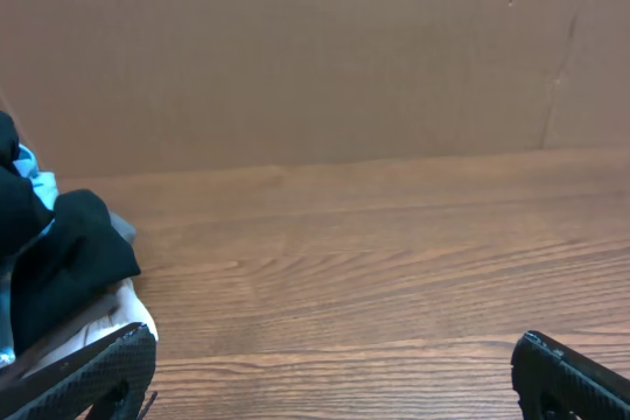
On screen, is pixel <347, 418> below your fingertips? yes
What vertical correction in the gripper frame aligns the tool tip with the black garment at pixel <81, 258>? down by 6.9 centimeters
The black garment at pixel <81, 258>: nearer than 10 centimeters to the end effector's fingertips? no
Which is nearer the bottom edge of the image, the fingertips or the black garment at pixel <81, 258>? the fingertips
